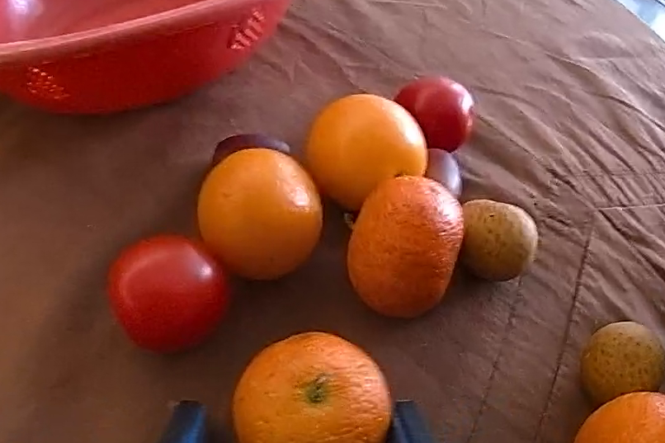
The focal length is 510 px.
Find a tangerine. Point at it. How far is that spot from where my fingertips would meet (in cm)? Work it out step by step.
Where the fingertips would meet: pixel (296, 420), depth ~ 13.1 cm
Tangerine: pixel (259, 206), depth ~ 13.1 cm
Ahead = object depth - fingertip depth = 13.1 - 13.1 = 0.0 cm
Right of the fingertips ~ -1.0 cm
Down from the fingertips ~ -5.6 cm
Distance = sqrt(ahead**2 + right**2 + down**2) = sqrt(0.0**2 + (-1.0)**2 + (-5.6)**2) = 5.7 cm
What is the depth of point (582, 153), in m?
0.189
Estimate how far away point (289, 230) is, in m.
0.134
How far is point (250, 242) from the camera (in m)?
0.131
